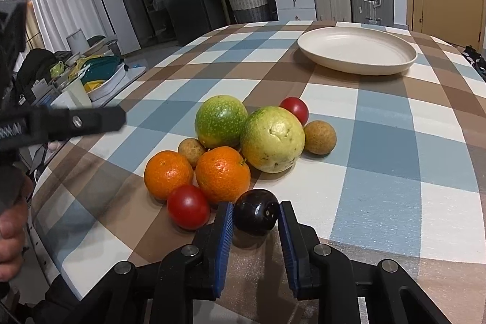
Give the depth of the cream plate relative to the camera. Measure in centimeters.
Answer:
31.4 centimeters
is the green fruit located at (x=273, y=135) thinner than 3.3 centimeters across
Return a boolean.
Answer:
false
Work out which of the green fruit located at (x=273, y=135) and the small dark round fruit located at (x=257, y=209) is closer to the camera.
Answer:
the small dark round fruit
